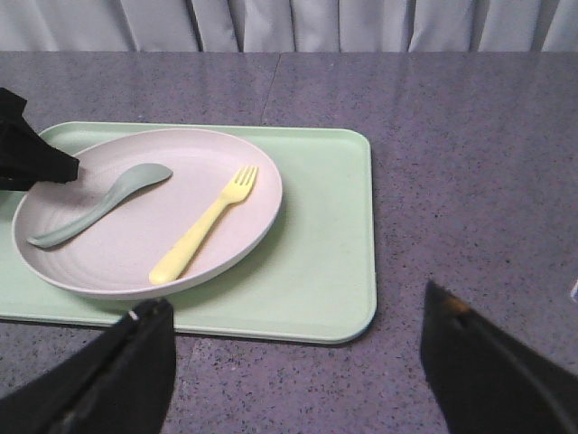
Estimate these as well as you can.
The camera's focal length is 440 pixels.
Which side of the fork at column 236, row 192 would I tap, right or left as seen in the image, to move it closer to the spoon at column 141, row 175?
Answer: Right
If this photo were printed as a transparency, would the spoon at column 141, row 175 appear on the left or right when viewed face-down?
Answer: Right
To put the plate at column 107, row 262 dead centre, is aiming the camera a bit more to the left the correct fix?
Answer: Yes
